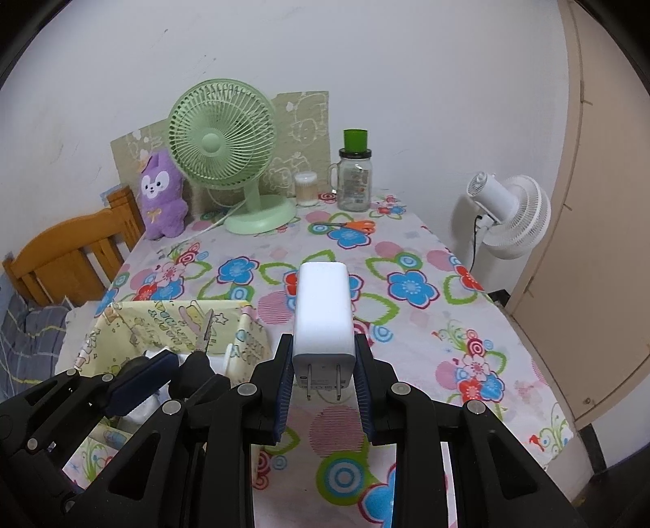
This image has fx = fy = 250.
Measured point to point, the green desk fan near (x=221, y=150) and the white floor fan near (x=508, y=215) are 75 centimetres apart.
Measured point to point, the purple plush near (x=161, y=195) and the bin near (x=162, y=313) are 40 centimetres apart.
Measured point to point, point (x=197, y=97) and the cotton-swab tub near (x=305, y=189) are 33 centimetres apart.
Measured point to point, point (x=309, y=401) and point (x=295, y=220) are 40 centimetres apart.
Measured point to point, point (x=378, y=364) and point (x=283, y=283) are 30 centimetres apart.
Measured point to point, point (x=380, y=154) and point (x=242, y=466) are 71 centimetres apart.
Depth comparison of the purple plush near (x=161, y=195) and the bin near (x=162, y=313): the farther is the purple plush.
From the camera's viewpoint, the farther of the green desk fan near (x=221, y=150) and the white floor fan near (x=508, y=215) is the white floor fan.
